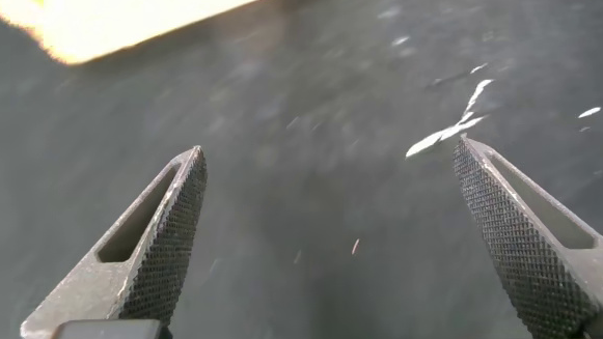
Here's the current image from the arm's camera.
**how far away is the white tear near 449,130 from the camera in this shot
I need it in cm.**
It's 35.7 cm away.

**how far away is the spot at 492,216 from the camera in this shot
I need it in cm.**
It's 9.7 cm away.

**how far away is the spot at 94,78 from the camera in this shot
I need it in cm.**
It's 33.7 cm away.

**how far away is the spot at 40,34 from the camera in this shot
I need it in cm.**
It's 34.0 cm away.

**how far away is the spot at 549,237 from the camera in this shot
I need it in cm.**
It's 7.7 cm away.

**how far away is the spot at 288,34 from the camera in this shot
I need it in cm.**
It's 36.2 cm away.

